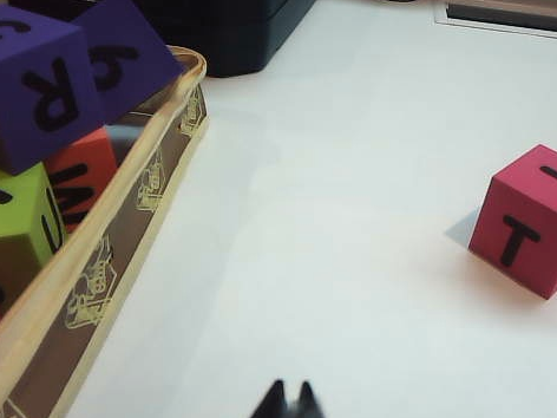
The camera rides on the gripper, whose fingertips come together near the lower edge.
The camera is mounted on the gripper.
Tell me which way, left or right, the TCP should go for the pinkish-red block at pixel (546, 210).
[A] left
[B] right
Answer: [B] right
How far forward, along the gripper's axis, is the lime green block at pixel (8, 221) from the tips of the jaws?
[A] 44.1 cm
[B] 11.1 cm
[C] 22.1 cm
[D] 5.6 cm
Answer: [B] 11.1 cm
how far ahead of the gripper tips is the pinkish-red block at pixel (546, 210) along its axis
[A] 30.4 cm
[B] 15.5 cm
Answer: [B] 15.5 cm
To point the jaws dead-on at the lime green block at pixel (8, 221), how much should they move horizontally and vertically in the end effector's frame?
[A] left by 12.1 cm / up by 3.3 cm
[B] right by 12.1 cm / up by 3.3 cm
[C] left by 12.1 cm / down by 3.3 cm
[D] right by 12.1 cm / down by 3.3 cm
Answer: [C] left by 12.1 cm / down by 3.3 cm
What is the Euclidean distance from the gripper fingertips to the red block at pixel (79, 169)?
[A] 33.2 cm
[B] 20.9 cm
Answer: [B] 20.9 cm
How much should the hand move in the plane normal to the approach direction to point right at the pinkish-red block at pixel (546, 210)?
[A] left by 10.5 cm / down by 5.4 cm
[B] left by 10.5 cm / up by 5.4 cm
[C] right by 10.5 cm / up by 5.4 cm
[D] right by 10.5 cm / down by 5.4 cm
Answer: [D] right by 10.5 cm / down by 5.4 cm
